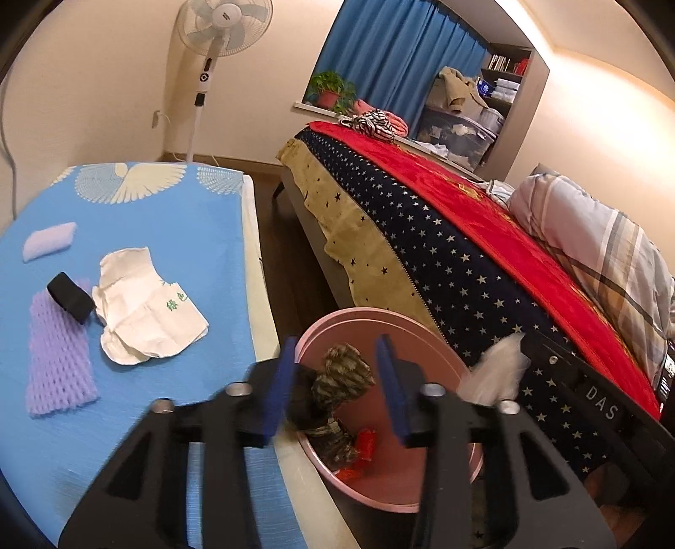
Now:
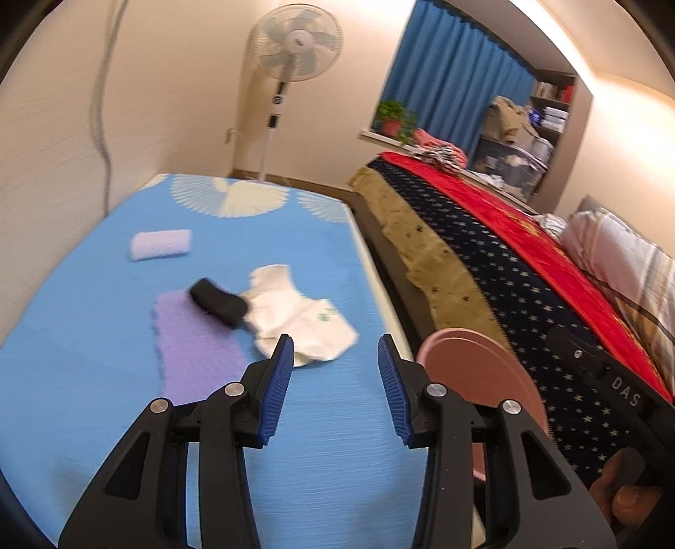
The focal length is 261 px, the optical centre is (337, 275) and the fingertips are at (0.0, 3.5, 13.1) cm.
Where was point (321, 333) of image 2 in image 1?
[166, 324]
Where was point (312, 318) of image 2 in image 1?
[159, 306]
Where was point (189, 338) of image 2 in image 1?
[50, 337]
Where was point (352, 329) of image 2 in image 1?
[201, 317]
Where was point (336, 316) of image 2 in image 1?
[185, 303]
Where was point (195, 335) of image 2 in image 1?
[54, 334]
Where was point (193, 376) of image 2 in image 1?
[49, 376]
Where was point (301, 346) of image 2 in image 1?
[141, 340]
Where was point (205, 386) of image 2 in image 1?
[55, 386]
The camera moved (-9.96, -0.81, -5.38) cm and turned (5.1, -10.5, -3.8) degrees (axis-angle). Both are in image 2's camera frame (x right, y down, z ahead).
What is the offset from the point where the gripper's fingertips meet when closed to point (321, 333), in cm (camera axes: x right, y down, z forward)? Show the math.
Same point in image 1: (166, 324)
Lens distortion: too large to triangulate
Estimated depth ≈ 26.3 cm
Right of the camera = (x - centre x) * depth / focal length = (321 - 337) * 26.3 / 261 = -1.6 cm
Down from the camera = (y - centre y) * depth / focal length = (333 - 275) * 26.3 / 261 = 5.8 cm
From the fingertips = (right, down, depth) - fingertips = (-1.6, 5.8, 26.3) - (0.0, 3.5, 13.1) = (-1.6, 2.3, 13.2) cm
Between the fingers? no
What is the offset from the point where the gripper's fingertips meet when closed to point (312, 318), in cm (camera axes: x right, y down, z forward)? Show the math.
Same point in image 1: (159, 306)
Lens distortion: too large to triangulate
Estimated depth ≈ 27.1 cm
Right of the camera = (x - centre x) * depth / focal length = (312 - 337) * 27.1 / 261 = -2.6 cm
Down from the camera = (y - centre y) * depth / focal length = (318 - 275) * 27.1 / 261 = 4.5 cm
From the fingertips = (right, down, depth) - fingertips = (-2.6, 4.5, 27.1) - (0.0, 3.5, 13.1) = (-2.6, 1.0, 14.0) cm
Between the fingers? no
